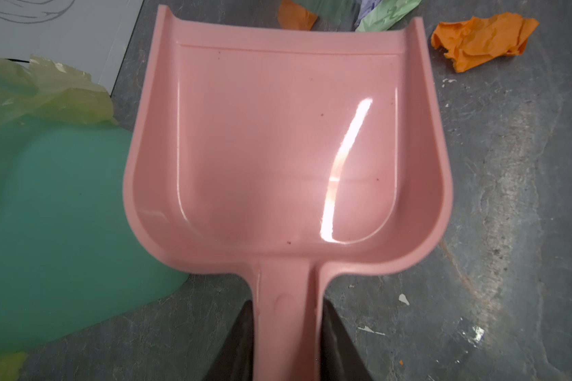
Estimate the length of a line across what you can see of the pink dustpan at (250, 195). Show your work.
Real size ≈ 13.3 cm
Edges: (123, 189), (451, 205)
Size in the image = √((451 − 123)² + (205 − 189)²) = 328 px
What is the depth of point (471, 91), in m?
0.238
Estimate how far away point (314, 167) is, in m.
0.126
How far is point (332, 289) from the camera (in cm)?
25.0
